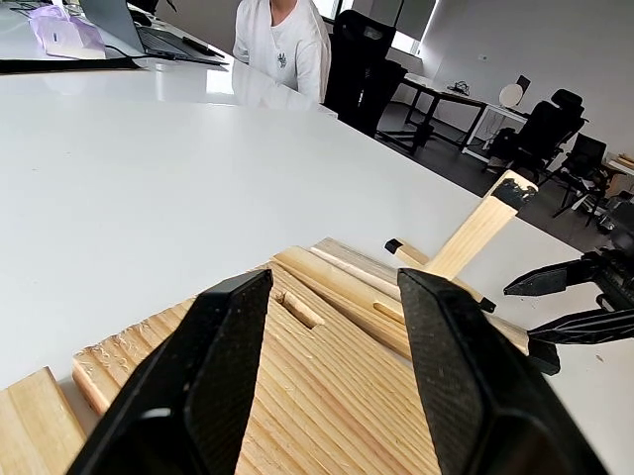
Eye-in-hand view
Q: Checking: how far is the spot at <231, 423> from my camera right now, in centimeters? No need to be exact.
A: 7
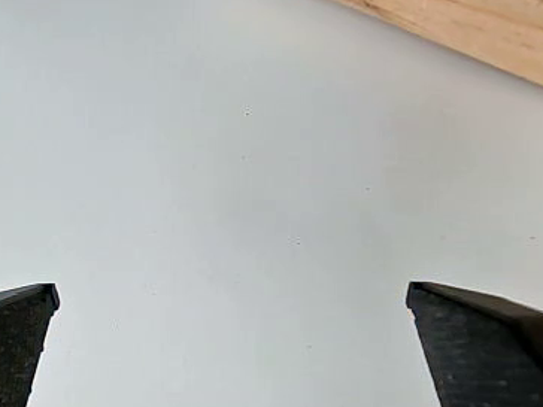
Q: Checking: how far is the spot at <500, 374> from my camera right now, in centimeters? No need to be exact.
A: 7
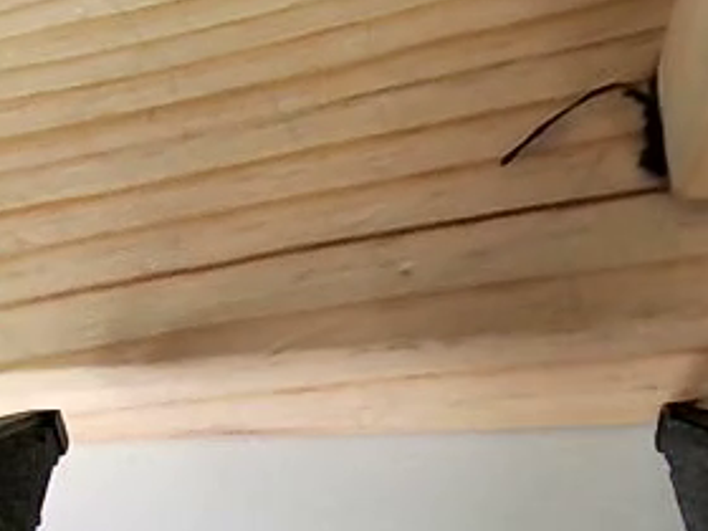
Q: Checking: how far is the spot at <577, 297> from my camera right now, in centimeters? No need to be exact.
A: 9
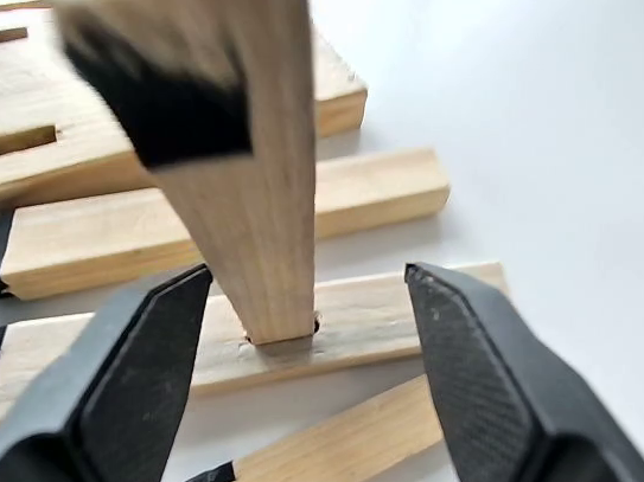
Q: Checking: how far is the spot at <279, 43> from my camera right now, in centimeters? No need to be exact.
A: 4
